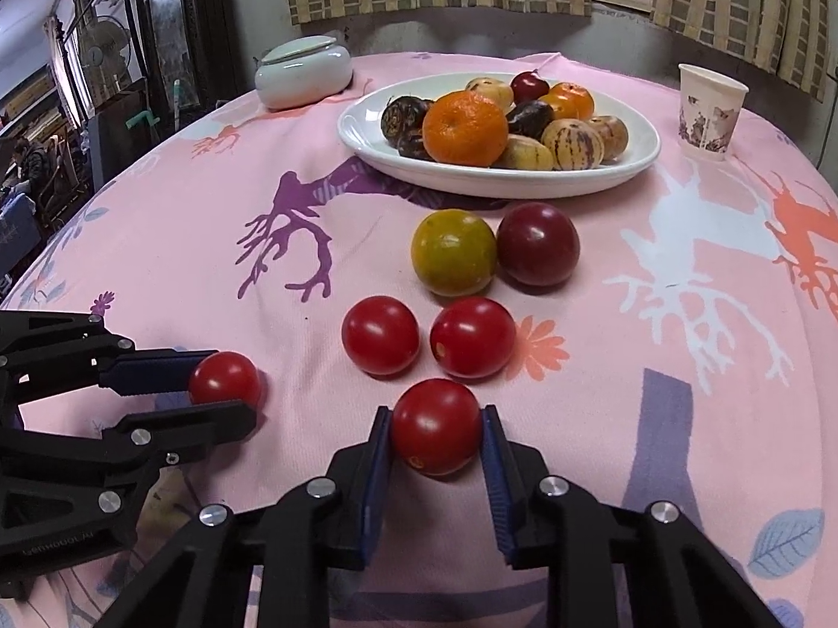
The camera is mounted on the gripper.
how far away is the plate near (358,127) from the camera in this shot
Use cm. Around 26.9 centimeters.
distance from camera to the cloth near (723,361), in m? About 0.131 meters.
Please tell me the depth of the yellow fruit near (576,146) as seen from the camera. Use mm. Its depth is about 201 millimeters.
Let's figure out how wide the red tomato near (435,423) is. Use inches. It measures about 1.1 inches.
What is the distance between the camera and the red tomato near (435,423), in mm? It's about 106 millimeters away.
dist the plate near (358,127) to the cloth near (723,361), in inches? It's about 11.7 inches.
